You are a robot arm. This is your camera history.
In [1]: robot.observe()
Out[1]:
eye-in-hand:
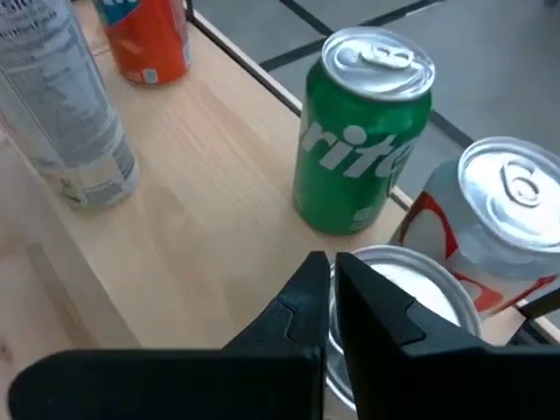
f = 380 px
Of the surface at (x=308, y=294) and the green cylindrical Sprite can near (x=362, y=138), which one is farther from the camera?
The green cylindrical Sprite can near (x=362, y=138)
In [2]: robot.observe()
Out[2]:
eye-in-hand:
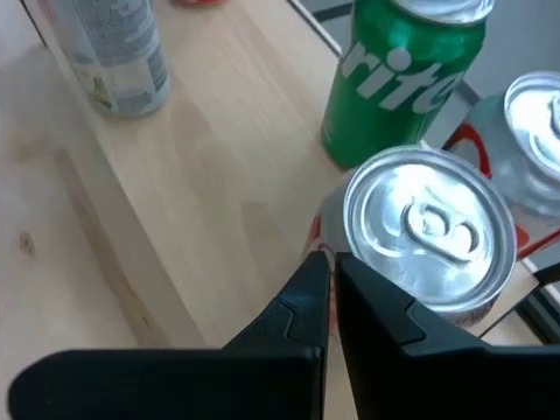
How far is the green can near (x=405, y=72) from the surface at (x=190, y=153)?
0.150 metres
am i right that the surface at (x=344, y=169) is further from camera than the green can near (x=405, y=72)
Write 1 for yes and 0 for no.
1
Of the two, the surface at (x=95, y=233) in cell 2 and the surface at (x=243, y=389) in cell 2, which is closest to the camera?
The surface at (x=243, y=389) in cell 2
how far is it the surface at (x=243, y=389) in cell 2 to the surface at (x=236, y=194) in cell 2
0.217 metres
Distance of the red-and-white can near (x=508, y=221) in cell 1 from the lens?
0.133 metres
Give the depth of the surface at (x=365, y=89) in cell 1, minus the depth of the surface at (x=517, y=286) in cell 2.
-0.068 metres
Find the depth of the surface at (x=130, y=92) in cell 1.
0.334 metres
